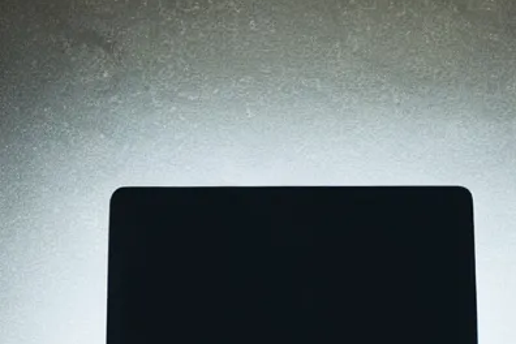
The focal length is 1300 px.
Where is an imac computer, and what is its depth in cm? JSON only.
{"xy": [291, 321], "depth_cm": 172.6}
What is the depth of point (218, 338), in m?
1.716
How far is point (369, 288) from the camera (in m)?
1.739
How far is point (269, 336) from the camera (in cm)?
172.0
